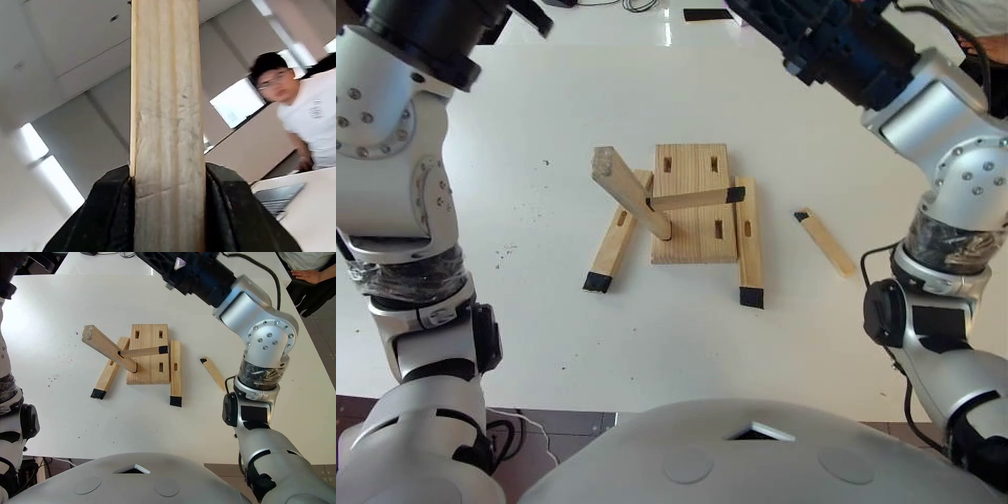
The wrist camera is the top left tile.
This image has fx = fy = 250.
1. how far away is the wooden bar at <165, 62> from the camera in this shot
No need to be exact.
9 cm.
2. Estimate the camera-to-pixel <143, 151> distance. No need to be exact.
8 cm.
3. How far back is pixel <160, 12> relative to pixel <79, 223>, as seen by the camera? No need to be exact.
4 cm.
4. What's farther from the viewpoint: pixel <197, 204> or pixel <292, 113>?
Pixel <292, 113>.
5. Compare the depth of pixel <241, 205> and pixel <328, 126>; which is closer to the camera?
Pixel <241, 205>.
